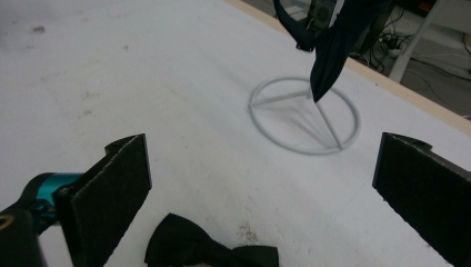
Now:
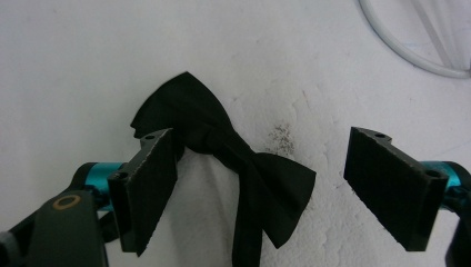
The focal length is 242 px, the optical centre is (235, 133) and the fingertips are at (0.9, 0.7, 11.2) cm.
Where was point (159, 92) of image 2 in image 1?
[156, 234]
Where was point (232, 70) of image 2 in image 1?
[199, 200]
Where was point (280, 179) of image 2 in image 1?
[254, 261]
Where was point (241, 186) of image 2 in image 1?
out of view
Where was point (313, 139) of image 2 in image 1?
[267, 225]
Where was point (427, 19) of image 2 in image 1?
[303, 126]
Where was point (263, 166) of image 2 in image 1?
[240, 256]
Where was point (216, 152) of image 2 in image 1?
[204, 259]
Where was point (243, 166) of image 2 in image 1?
[226, 261]
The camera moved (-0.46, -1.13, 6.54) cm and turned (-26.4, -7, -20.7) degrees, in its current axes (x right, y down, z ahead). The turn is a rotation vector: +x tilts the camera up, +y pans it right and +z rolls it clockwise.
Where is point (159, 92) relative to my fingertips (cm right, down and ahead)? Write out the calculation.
In image 1: (156, 234)
Lens distortion: small
With the camera's turn undone = (156, 234) rotated by (26.4, 7, 20.7) degrees = (182, 92)
Parallax in x = 182 − 159 = 23 px
Pixels from centre = 182 − 235 = -53 px
Depth = (focal length × move right − pixels from centre × move ahead) / parallax = (242 × (-0.46) − (-53) × 6.54) / 23 = (-111.32 − (-346.62)) / 23 = 235.3 / 23 = 10.2 cm
Right of the camera = (x − centre x) × depth / focal length = (159 − 235) × 10.2 / 242 = -3.2 cm
Down from the camera = (y − centre y) × depth / focal length = (92 − 133) × 10.2 / 242 = -1.7 cm
From the fingertips = (right, down, depth) − fingertips = (-3.2, -1.7, 10.2) − (0.9, 0.7, 11.2) = (-4.1, -2.4, -1.0) cm
Would the fingertips close on that exact spot? no
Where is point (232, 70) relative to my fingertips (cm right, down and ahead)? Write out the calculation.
In image 1: (199, 200)
Lens distortion: small
With the camera's turn undone = (199, 200) rotated by (26.4, 7, 20.7) degrees = (228, 77)
Parallax in y = 77 − 70 = 7 px, too small to triangulate
Depth by eye ≈ 14.6 cm
Right of the camera = (x − centre x) × depth / focal length = (232 − 235) × 14.6 / 242 = -0.2 cm
Down from the camera = (y − centre y) × depth / focal length = (70 − 133) × 14.6 / 242 = -3.8 cm
From the fingertips = (right, down, depth) − fingertips = (-0.2, -3.8, 14.6) − (0.9, 0.7, 11.2) = (-1.1, -4.5, 3.4) cm
Would the fingertips close on that exact spot? no
